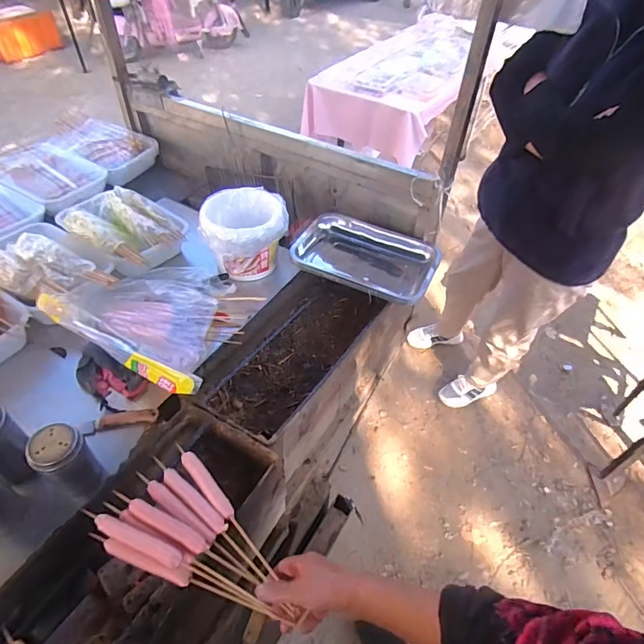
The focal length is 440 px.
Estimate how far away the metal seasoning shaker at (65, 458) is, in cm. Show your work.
Edge pixels: (33, 433), (103, 483)
Physical span ≈ 12.3 cm
Apparent span = √((103 − 33)² + (483 − 433)²) = 86 px
Depth = focal length × physical span / apparent span = 440 × 12.3 / 86 = 62.9 cm
